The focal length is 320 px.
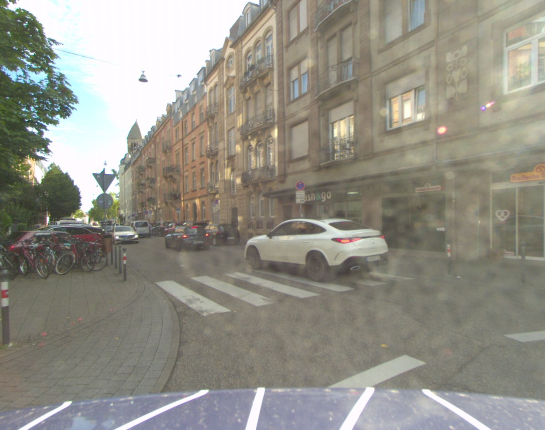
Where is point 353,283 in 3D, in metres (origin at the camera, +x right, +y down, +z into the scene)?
(2.08, 1.78, 8.32)

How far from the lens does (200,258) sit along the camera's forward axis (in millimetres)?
15062

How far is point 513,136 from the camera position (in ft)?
31.9

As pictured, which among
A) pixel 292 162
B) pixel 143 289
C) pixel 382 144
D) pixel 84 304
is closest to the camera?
pixel 84 304

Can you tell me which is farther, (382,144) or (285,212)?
(285,212)

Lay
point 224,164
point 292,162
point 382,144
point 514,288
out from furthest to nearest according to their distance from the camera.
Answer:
point 224,164
point 292,162
point 382,144
point 514,288

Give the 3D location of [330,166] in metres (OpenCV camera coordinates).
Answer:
(2.79, -2.35, 16.01)

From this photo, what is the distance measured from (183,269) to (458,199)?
32.1ft

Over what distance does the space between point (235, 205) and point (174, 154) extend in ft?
67.1

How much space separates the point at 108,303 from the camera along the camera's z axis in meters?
6.70

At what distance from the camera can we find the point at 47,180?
61838mm

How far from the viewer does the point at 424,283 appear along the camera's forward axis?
818 cm

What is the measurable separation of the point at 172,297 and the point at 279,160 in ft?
47.1

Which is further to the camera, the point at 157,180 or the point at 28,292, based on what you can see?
the point at 157,180

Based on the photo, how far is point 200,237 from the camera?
17611 mm

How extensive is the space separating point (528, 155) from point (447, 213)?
3288mm

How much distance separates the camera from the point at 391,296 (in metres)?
6.97

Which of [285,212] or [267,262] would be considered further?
[285,212]

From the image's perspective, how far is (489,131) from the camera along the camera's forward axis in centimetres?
1023

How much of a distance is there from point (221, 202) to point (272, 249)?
68.5 ft

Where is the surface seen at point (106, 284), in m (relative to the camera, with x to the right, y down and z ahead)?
(-4.70, 1.98, 8.89)

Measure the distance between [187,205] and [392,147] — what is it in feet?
97.0

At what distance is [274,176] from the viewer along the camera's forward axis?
69.5 feet
